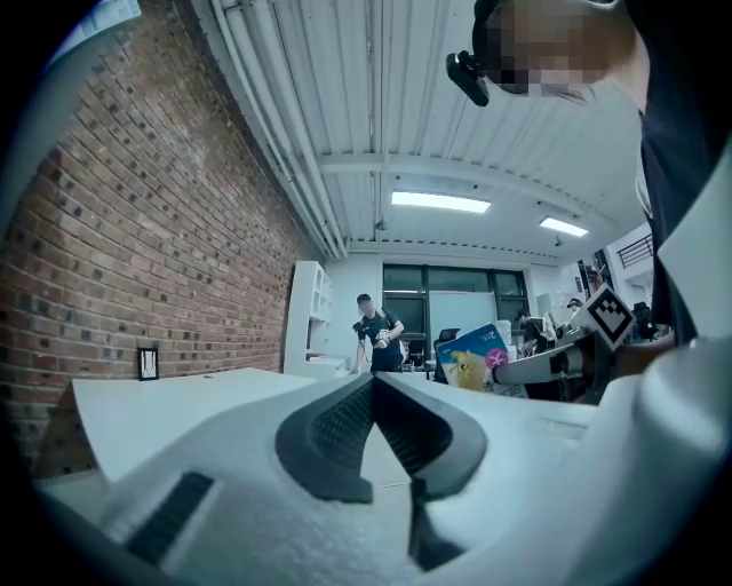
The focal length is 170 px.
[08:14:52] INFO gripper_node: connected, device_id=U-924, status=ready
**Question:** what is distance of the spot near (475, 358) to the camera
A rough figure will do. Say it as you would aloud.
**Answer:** Nineteen centimetres.

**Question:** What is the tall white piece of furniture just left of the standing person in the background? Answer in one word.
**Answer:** Shelf

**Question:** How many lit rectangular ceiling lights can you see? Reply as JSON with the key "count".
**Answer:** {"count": 2}

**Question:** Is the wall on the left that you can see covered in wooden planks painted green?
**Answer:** No, it's reddish-brown brick.

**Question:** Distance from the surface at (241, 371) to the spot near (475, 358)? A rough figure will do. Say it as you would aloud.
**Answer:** One hundred forty-nine centimetres.

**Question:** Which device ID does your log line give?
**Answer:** The log line gives the device ID U-924.

